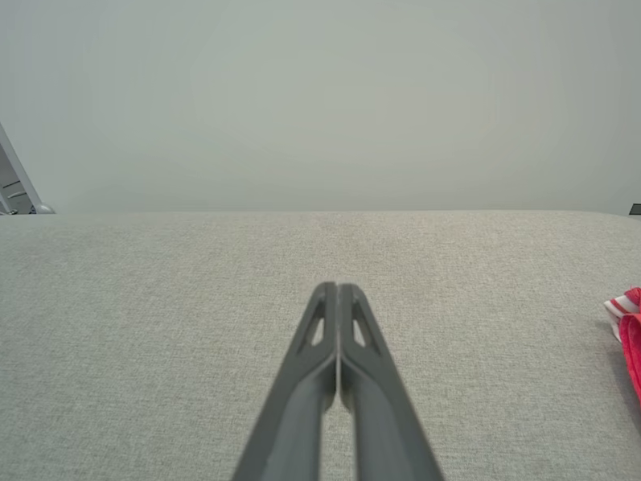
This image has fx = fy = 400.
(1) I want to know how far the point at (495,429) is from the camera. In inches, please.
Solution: 9.3 inches.
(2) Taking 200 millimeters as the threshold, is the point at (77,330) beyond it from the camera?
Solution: Yes.
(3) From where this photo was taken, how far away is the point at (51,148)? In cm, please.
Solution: 77.8 centimeters.
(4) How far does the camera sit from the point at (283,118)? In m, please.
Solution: 0.651 meters.
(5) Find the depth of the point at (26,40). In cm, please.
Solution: 66.2 centimeters.
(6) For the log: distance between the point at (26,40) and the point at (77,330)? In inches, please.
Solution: 23.8 inches.
